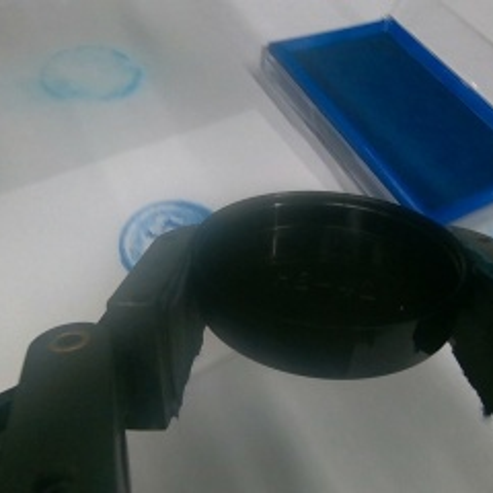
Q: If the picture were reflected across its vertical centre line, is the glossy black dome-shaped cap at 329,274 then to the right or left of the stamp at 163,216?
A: left
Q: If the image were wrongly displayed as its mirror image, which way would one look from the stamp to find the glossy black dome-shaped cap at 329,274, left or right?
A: left
